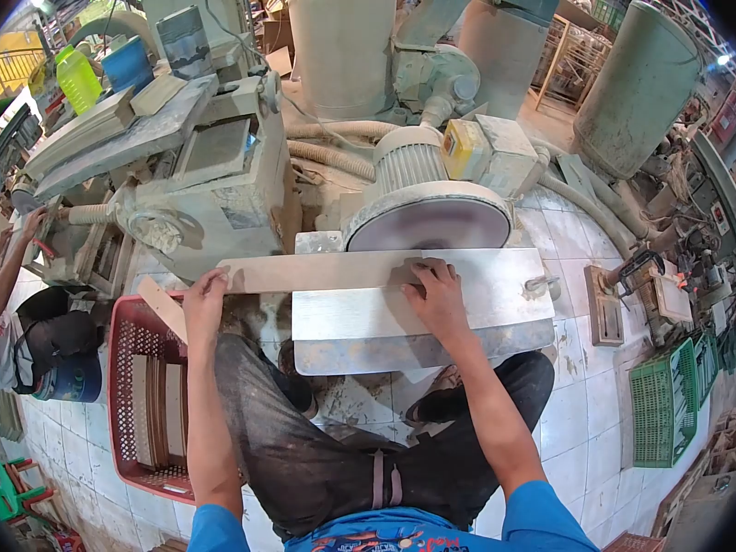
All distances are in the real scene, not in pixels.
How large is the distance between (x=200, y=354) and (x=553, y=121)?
2644mm

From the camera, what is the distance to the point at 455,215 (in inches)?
16.20

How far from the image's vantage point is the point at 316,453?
0.410 meters

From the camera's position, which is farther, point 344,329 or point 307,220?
point 307,220

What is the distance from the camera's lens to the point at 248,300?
1002 mm

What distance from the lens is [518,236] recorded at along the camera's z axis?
550 millimetres

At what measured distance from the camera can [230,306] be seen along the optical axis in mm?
987

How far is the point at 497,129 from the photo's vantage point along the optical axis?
1.346 feet

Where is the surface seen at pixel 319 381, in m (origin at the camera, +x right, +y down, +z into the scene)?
(-0.164, 0.361, 0.907)

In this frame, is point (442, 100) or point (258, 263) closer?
point (258, 263)

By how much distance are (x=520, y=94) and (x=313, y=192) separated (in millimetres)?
1312

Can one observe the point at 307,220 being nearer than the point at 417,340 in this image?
No

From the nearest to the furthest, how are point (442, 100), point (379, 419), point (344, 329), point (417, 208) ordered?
point (417, 208), point (344, 329), point (379, 419), point (442, 100)

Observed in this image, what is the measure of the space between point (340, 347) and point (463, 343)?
192 mm

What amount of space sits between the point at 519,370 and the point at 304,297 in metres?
0.424

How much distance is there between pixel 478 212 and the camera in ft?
1.326

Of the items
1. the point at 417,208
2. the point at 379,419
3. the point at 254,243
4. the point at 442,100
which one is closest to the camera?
the point at 417,208

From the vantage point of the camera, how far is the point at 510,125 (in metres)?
0.421

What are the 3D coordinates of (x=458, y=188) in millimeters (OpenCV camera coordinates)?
(127, -123, 370)

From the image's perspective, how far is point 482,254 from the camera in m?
0.524

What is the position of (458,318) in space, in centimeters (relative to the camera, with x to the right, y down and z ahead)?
(13.7, 6.3, 40.7)

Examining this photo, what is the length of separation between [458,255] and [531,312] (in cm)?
18.5

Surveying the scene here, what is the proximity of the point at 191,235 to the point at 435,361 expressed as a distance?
0.637 metres
